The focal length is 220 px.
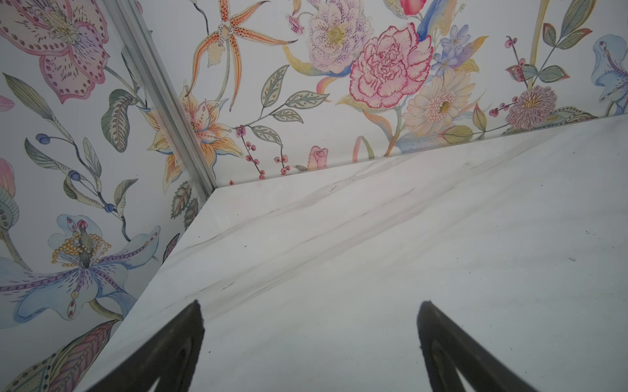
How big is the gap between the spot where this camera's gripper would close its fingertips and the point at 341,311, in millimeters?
144

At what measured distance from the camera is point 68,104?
29.2 cm

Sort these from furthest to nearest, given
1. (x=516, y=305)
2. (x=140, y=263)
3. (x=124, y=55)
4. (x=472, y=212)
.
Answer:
1. (x=124, y=55)
2. (x=140, y=263)
3. (x=472, y=212)
4. (x=516, y=305)

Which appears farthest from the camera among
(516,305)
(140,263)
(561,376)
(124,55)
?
(124,55)

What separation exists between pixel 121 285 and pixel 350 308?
337mm

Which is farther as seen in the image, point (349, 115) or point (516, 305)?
point (349, 115)

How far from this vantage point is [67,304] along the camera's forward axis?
0.262 metres

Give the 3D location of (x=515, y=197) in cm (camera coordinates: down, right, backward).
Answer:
(0.9, 27.9, -29.9)

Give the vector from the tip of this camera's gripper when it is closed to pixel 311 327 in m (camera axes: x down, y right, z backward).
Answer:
(0.073, 0.002, -0.118)

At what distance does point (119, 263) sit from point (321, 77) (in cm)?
45.1

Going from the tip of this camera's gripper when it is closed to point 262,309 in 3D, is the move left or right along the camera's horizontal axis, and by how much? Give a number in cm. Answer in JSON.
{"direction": "left", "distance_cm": 5.1}

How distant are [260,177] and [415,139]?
14.70 inches

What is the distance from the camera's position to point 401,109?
0.463 meters

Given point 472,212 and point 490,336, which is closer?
point 490,336

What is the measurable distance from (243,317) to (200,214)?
0.258 meters

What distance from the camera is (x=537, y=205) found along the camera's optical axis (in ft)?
0.919

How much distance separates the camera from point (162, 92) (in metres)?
0.430

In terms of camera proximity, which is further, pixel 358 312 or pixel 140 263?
pixel 140 263

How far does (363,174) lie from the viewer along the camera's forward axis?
1.411ft

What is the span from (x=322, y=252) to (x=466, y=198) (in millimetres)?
221

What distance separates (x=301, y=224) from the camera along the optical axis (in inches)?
13.58

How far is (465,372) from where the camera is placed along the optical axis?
6.7cm

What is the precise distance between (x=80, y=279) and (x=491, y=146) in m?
0.678

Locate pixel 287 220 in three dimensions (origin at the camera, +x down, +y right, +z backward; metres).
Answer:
(0.047, -0.038, -0.358)

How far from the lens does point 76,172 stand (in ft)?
0.960

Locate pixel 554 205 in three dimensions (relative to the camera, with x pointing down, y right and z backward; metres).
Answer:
(0.018, 0.305, -0.275)

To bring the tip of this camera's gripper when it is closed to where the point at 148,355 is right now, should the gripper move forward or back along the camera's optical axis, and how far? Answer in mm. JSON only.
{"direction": "back", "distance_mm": 28}
